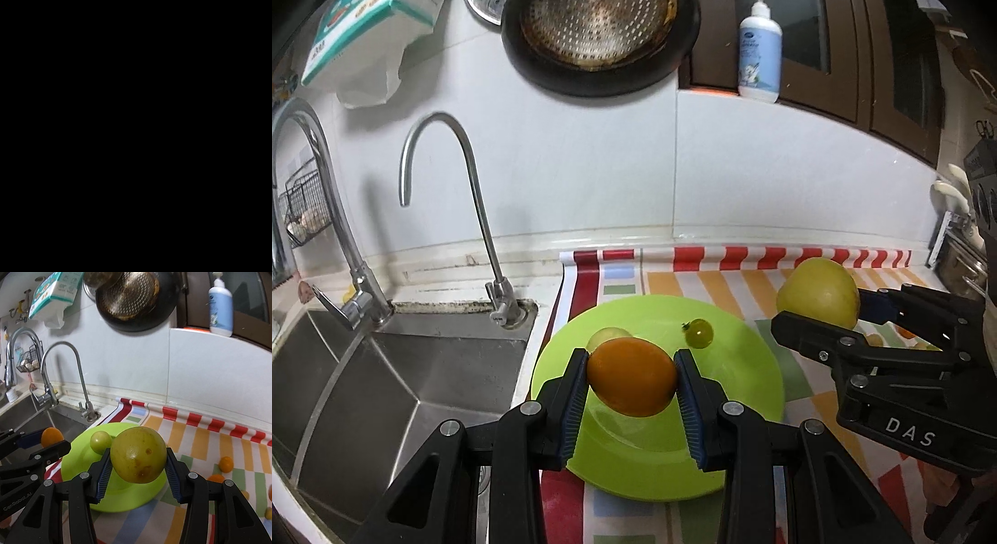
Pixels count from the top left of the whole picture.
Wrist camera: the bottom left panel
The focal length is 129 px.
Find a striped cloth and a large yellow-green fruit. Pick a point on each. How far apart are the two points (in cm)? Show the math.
Striped cloth: at (199, 437), depth ≈ 29.5 cm
Large yellow-green fruit: at (138, 455), depth ≈ 8.5 cm
Offset in the image plane ≈ 15.5 cm
Depth offset = 29.5 - 8.5 = 21.0 cm
Distance = sqrt(offset in the image plane^2 + depth offset^2) = sqrt(15.5^2 + 21.0^2) = 26.1 cm
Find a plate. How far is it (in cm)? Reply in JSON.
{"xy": [78, 460], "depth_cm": 23.6}
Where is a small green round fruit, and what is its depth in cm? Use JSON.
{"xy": [100, 442], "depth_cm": 24.4}
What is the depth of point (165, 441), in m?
0.294
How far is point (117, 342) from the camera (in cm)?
32.1
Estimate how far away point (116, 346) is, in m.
0.330
